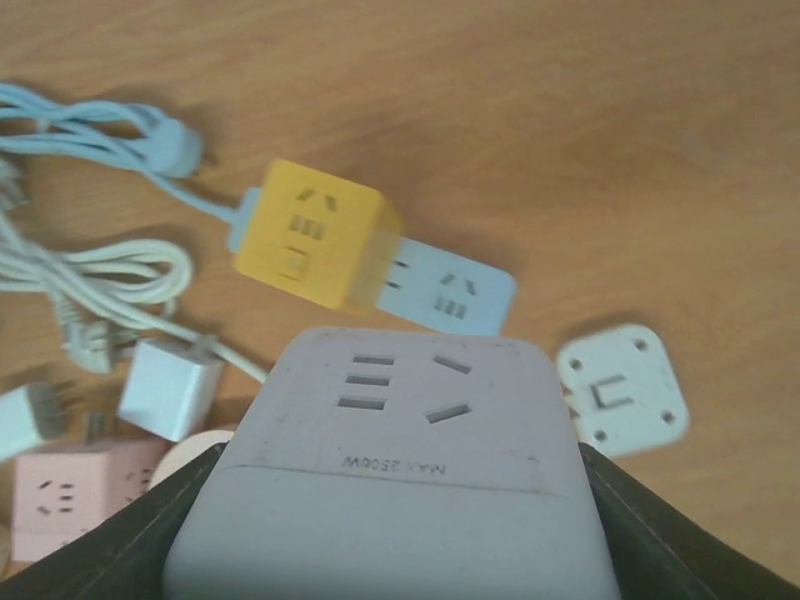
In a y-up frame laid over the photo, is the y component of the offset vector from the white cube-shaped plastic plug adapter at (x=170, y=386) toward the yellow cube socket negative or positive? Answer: positive
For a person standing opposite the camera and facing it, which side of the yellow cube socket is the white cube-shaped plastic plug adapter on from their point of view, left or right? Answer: right
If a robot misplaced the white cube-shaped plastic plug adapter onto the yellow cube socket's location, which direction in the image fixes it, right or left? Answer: left
